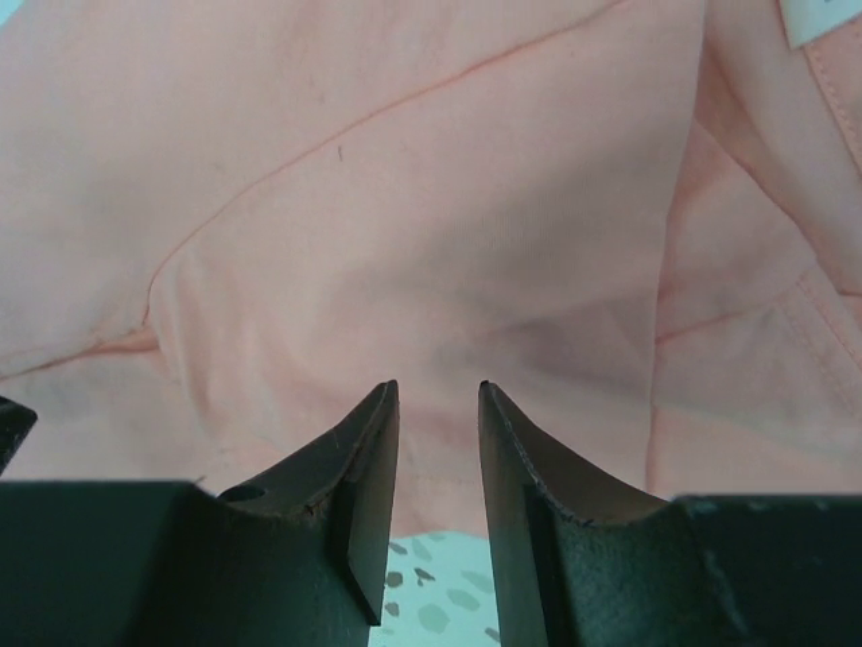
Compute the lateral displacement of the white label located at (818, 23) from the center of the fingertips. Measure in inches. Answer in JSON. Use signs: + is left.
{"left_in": -3.2}
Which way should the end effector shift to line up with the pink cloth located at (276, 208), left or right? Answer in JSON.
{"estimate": "left"}
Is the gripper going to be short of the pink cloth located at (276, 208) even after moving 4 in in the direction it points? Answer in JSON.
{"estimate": false}
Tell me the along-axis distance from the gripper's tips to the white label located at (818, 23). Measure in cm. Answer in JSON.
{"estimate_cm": 4.0}
